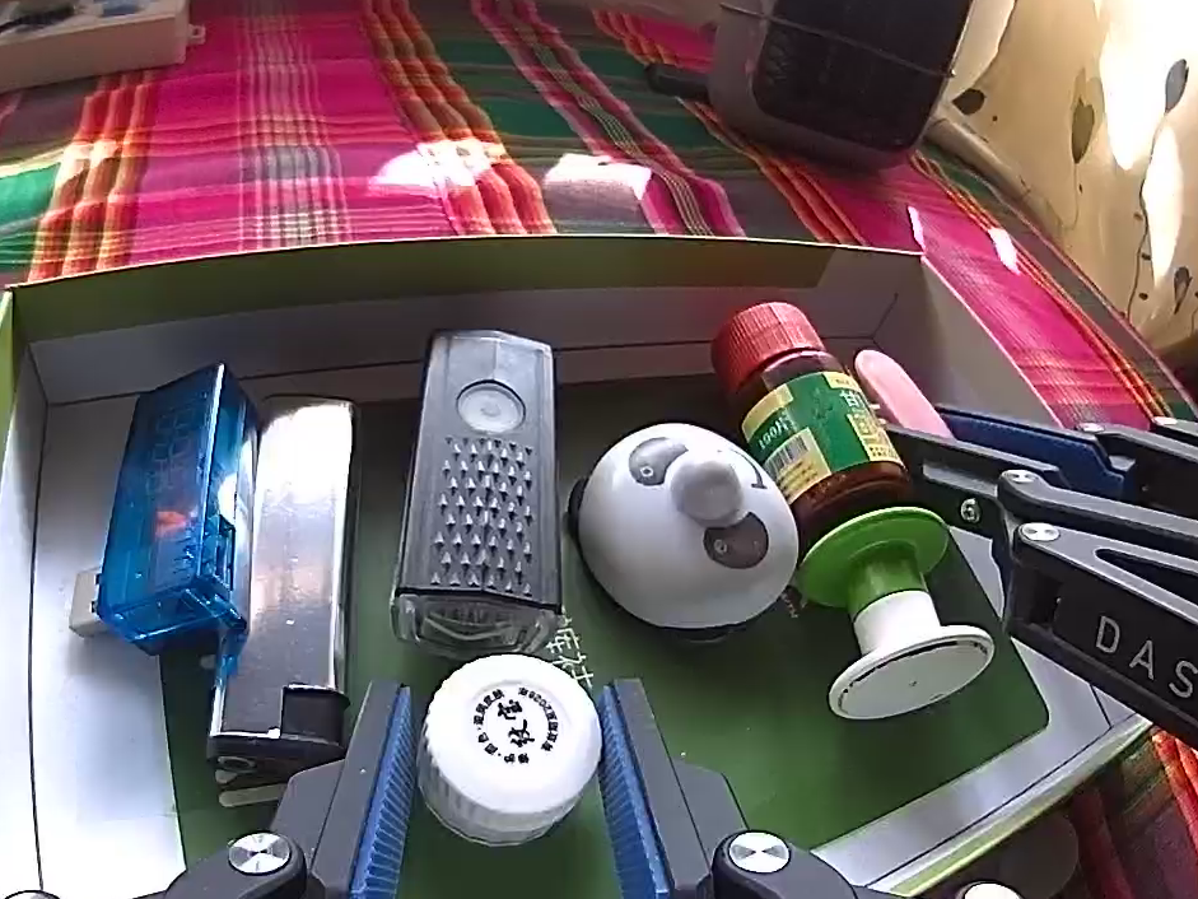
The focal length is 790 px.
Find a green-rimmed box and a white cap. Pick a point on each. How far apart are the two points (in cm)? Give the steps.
Green-rimmed box: pixel (73, 782), depth ≈ 11.2 cm
White cap: pixel (512, 736), depth ≈ 11.3 cm
Offset across the image ≈ 7.4 cm
Depth offset = 11.3 - 11.2 = 0.1 cm
Distance = sqrt(offset across the image^2 + depth offset^2) = sqrt(7.4^2 + 0.1^2) = 7.4 cm
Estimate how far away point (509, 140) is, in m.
0.28
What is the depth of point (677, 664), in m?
0.15
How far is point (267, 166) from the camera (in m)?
0.24
